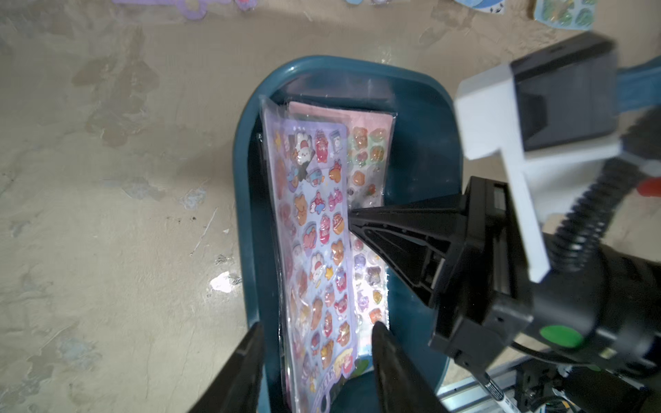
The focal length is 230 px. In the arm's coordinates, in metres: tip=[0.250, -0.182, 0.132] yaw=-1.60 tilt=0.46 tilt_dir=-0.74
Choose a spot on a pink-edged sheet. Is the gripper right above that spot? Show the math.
Pink-edged sheet: pixel (368, 150)
Going straight down, the gripper lands at: (295, 279)
Error right in the image ≈ 0.071 m
Error up in the image ≈ 0.077 m
Image right, in the arm's axes = (cos(yaw), sin(yaw)) = (cos(-1.60), sin(-1.60)) = (-0.029, -1.000)
Image up, in the arm's axes = (-sin(yaw), cos(yaw)) = (1.000, -0.029)
Move = error right × image right + error up × image up = 0.071 × (-0.029, -1.000) + 0.077 × (1.000, -0.029) = (0.075, -0.073) m
New position = tip + move = (0.250, -0.182) + (0.075, -0.073) = (0.325, -0.255) m
Distance to move = √(0.075² + (-0.073)²) = 0.105 m
Lined up (within 0.02 m)? 0.105 ≥ 0.02, so no
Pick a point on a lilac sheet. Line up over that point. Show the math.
Lilac sheet: pixel (315, 221)
Going straight down, the gripper lands at: (295, 279)
Error right in the image ≈ 0.018 m
Error up in the image ≈ 0.029 m
Image right, in the arm's axes = (cos(yaw), sin(yaw)) = (cos(-1.60), sin(-1.60)) = (-0.029, -1.000)
Image up, in the arm's axes = (-sin(yaw), cos(yaw)) = (1.000, -0.029)
Move = error right × image right + error up × image up = 0.018 × (-0.029, -1.000) + 0.029 × (1.000, -0.029) = (0.028, -0.019) m
New position = tip + move = (0.250, -0.182) + (0.028, -0.019) = (0.278, -0.201) m
Distance to move = √(0.028² + (-0.019)²) = 0.034 m
Lined up before the move (within 0.02 m)? 0.034 ≥ 0.02, so no
